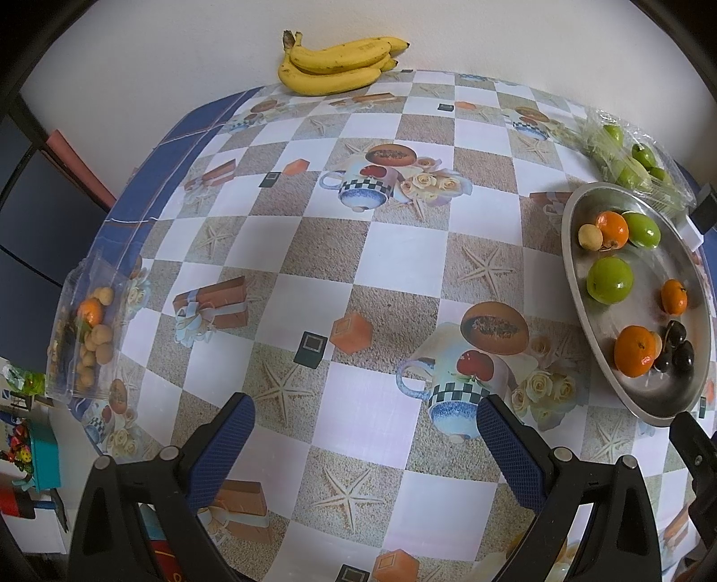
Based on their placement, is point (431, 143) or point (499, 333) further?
point (431, 143)

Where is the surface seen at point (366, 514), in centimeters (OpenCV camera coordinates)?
(0.2, 13.7, 15.3)

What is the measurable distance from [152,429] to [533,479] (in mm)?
301

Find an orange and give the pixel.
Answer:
(90, 311)

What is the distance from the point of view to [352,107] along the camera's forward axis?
304 millimetres

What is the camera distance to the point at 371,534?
14.7 centimetres

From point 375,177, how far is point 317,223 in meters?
0.074

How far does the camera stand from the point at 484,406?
101 millimetres

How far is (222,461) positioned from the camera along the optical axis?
75 mm

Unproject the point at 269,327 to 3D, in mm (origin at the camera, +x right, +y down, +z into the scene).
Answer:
(-75, 10, 211)

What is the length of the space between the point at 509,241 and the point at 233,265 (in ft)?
0.826

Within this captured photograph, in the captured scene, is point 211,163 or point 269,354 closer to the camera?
point 269,354

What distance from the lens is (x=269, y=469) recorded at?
0.173 meters

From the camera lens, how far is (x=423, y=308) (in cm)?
19.7

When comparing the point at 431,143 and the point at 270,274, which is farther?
the point at 431,143

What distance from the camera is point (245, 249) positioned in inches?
9.63

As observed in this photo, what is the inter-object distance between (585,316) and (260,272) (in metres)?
0.262

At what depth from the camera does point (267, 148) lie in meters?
0.298
